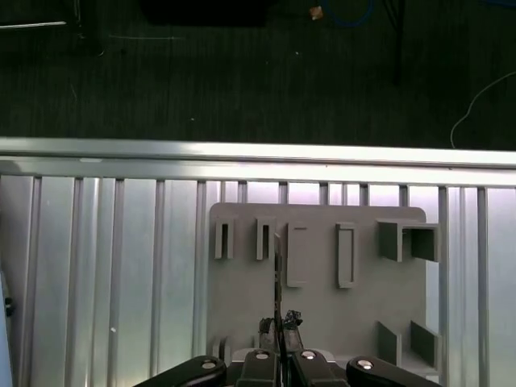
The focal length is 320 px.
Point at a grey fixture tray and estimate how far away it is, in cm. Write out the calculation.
Position in the image: (353, 278)
Opposite edges: (209, 286), (425, 291)
Size in the image = sqrt((425 - 209)^2 + (291 - 286)^2) = 216 px
Actual size: about 20.5 cm
Depth = focal length * actual size / size in the image = 320 * 20.5 / 216 = 30.4 cm
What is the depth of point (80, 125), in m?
1.11
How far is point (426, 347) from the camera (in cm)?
27.4
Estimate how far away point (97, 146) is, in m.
0.30
